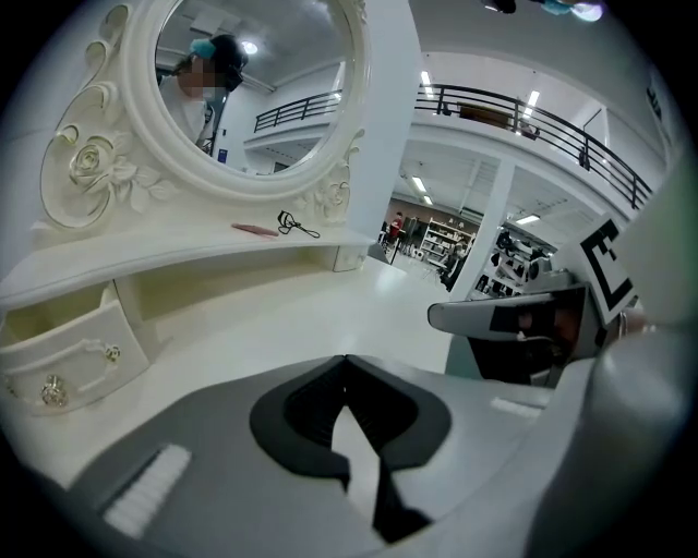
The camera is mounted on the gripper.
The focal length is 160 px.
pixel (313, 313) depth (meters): 0.247
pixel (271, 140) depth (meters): 3.197
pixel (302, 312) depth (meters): 0.242
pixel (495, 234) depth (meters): 1.814
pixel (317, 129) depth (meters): 2.710
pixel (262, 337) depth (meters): 0.177
